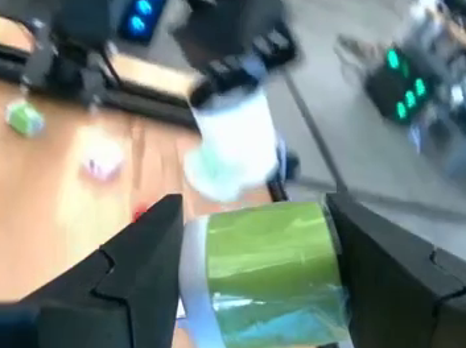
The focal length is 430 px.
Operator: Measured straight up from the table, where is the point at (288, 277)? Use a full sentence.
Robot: Measured up from the table, the point at (288, 277) is at 38.1cm.
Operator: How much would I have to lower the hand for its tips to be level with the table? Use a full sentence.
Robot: The tool tip's height over the table is 37.5cm.
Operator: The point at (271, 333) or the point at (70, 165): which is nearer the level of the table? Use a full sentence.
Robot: The one that's lower is the point at (70, 165).
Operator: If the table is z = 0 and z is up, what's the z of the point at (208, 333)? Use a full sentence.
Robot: The point at (208, 333) is 36.5cm above the table.
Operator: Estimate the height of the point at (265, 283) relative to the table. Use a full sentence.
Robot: Measured up from the table, the point at (265, 283) is at 37.8cm.
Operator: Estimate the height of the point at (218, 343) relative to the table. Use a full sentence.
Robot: The point at (218, 343) is 36.3cm above the table.
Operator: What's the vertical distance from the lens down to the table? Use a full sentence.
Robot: The camera is 44.7cm above the table.
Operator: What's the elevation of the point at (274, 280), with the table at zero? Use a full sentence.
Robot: The point at (274, 280) is 38.0cm above the table.
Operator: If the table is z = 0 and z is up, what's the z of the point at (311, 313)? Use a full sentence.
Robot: The point at (311, 313) is 37.8cm above the table.
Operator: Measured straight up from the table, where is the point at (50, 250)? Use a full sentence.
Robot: Relative to the table, the height of the point at (50, 250) is 0.0cm.
